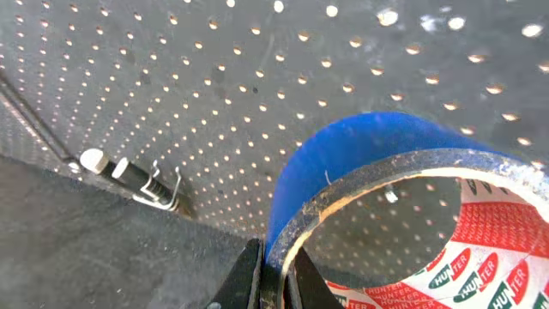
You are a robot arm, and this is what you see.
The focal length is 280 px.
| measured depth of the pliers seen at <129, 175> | 233 millimetres. |
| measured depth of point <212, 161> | 262 millimetres. |
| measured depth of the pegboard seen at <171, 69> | 198 millimetres. |
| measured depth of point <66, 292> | 347 millimetres. |
